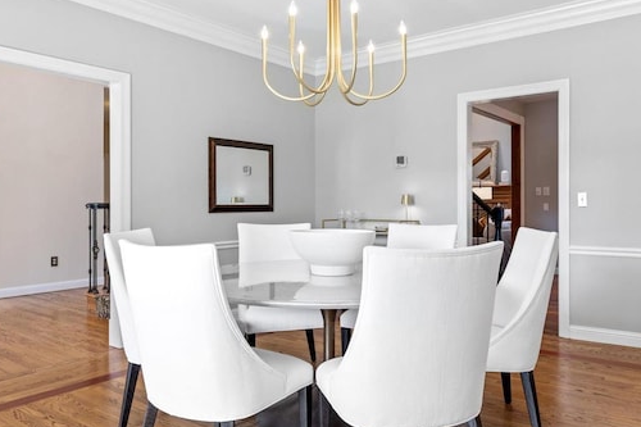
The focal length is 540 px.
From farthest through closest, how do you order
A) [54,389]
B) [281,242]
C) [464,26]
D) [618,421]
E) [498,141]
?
[498,141] > [464,26] > [281,242] > [54,389] > [618,421]

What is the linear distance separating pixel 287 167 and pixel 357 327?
3721 mm

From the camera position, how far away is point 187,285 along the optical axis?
1.74 metres

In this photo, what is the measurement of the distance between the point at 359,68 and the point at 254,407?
400 centimetres

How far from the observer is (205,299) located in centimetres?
173

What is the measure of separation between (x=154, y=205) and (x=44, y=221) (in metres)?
3.01

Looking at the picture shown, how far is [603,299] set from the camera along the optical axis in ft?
12.9

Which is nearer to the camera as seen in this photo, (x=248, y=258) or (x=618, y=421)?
(x=618, y=421)

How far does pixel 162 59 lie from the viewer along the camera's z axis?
4.14 meters

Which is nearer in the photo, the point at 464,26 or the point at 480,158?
the point at 464,26

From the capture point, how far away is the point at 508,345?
86.8 inches

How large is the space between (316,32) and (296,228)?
1.86 m

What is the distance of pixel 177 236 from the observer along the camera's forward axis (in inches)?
168

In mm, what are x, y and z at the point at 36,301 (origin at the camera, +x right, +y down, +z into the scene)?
(-2971, 926, 5689)

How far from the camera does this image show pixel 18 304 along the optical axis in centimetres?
555

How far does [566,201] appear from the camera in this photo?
13.3ft

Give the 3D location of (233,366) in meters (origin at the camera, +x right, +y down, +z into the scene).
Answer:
(-0.28, 0.50, 1.77)

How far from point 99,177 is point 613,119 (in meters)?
5.81

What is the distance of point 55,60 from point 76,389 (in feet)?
6.73

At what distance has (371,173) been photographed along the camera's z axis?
16.9 feet

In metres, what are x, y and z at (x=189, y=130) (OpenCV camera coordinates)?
(-1.05, -0.67, 4.33)

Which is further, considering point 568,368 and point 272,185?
point 272,185

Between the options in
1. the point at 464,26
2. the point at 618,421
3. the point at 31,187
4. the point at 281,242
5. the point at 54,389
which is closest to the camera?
the point at 618,421
